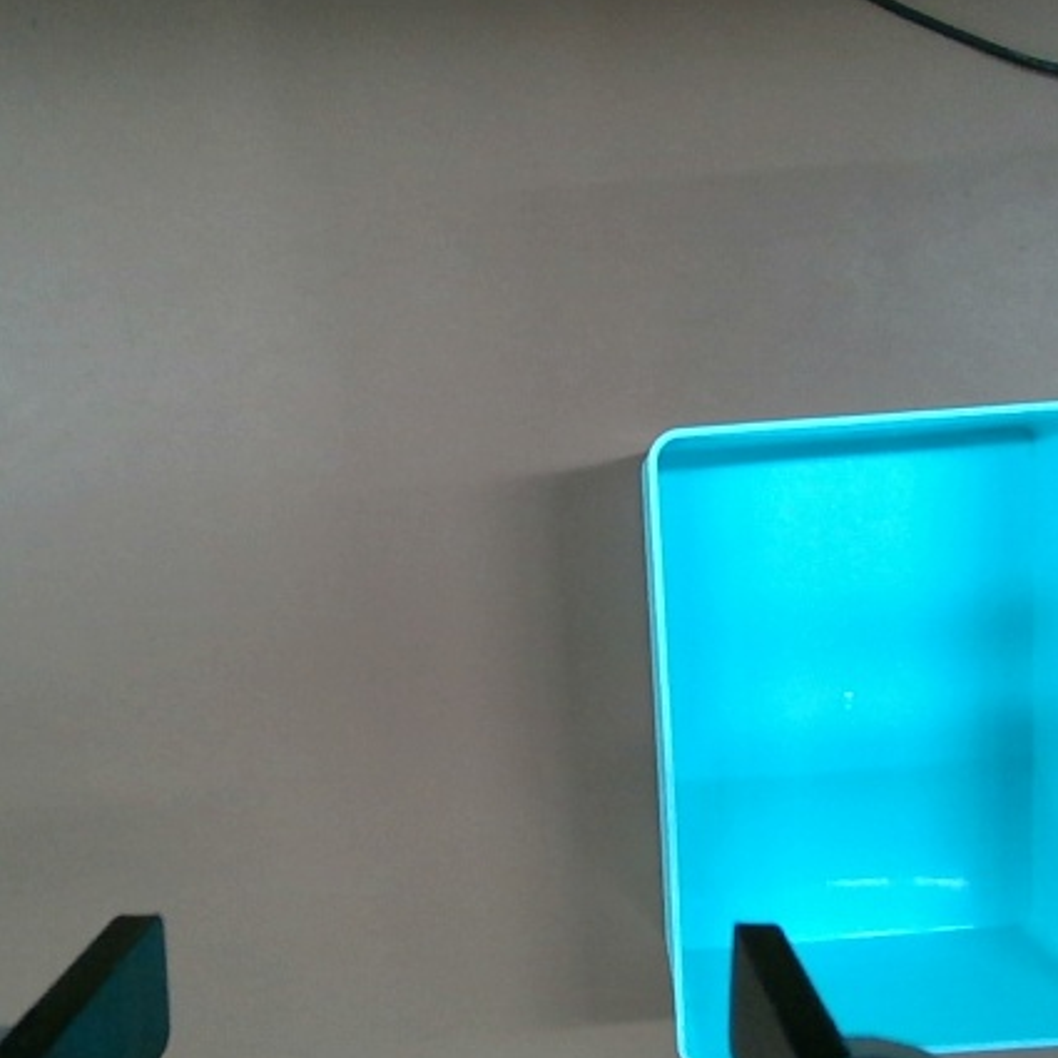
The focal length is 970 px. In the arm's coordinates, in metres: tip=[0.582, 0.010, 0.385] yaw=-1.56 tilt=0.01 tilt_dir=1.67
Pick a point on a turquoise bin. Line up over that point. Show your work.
Turquoise bin: pixel (909, 606)
Spot straight below the gripper: (502, 622)
Error right in the picture ≈ 0.227 m
Error up in the picture ≈ 0.005 m
Picture right, in the arm's axes = (cos(yaw), sin(yaw)) = (cos(-1.56), sin(-1.56)) = (0.011, -1.000)
Picture up, in the arm's axes = (-sin(yaw), cos(yaw)) = (1.000, 0.011)
Move = error right × picture right + error up × picture up = 0.227 × (0.011, -1.000) + 0.005 × (1.000, 0.011) = (0.007, -0.227) m
Goal = tip + move = (0.582, 0.010) + (0.007, -0.227) = (0.589, -0.217) m
Length of the move = √(0.007² + (-0.227)²) = 0.227 m
Lined up to begin with (within 0.02 m)? 0.227 ≥ 0.02, so no
